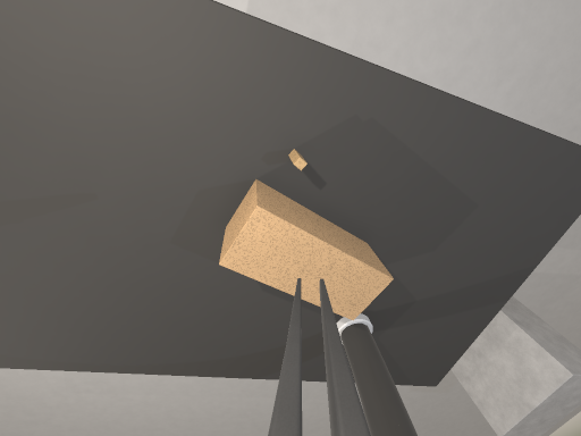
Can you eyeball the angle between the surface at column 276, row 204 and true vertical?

approx. 0°

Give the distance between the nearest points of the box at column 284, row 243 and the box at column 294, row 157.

approx. 2.3 inches

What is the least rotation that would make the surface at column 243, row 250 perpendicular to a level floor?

approx. 90°

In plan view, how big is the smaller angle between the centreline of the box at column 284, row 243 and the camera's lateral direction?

approx. 34°

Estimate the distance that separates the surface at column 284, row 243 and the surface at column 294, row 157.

approx. 5.0 inches

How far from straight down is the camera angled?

approx. 28°

